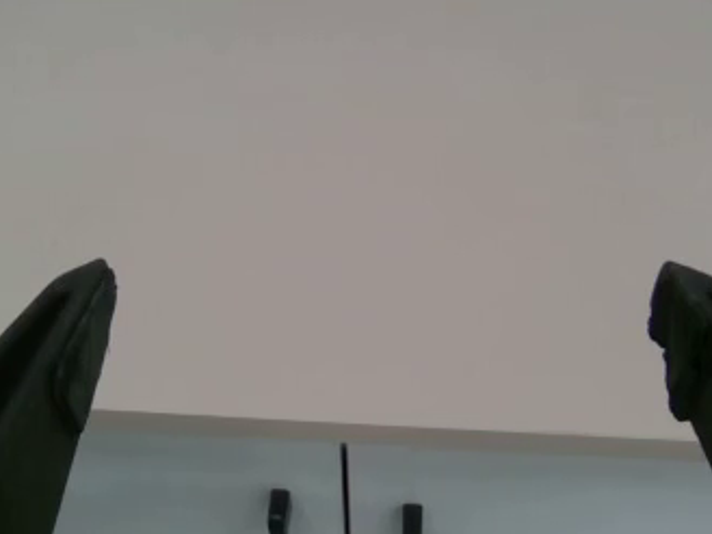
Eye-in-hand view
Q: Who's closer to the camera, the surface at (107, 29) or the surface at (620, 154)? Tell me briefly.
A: The surface at (620, 154), I think.
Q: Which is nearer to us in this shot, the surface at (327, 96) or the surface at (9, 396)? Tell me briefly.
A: The surface at (9, 396) is nearer.
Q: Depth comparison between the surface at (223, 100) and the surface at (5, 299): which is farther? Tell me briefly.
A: The surface at (223, 100), I'd say.
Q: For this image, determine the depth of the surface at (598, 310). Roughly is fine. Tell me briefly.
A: I'd estimate 42cm.
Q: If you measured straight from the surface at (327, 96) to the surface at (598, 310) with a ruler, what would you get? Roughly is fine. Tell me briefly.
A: Around 28cm, point to point.
